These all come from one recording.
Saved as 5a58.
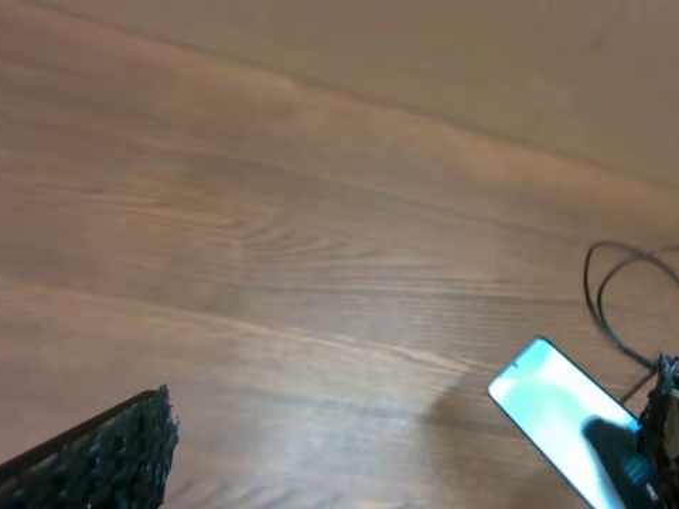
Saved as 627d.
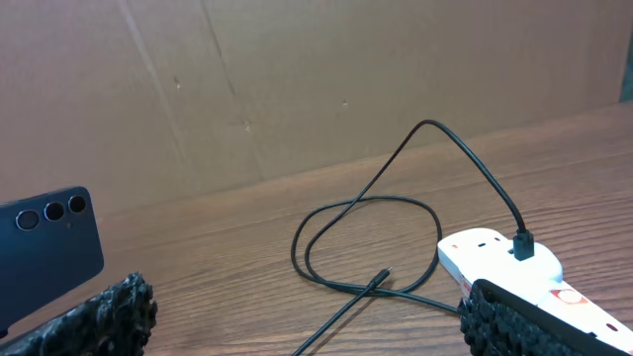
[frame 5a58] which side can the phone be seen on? right
